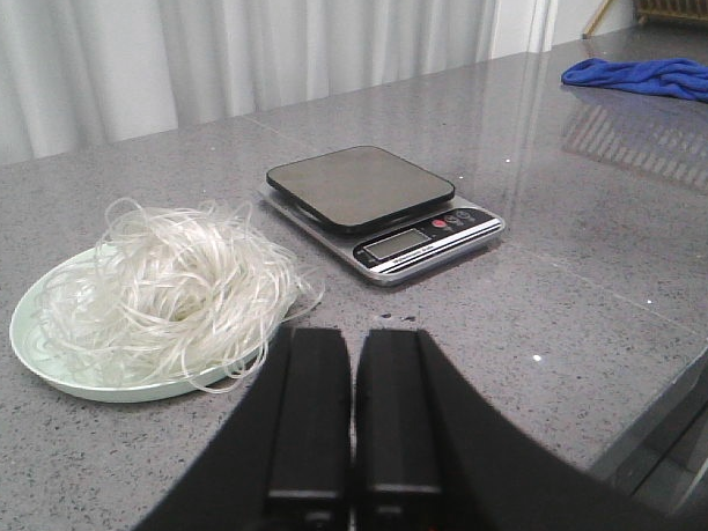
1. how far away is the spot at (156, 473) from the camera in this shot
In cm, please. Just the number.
29.7
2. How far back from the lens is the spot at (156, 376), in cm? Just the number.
32.2
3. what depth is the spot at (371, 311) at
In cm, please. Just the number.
41.3
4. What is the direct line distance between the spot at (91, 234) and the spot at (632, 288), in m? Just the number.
0.455
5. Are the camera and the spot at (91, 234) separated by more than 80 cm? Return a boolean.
false
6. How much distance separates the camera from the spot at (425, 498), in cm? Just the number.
7.8
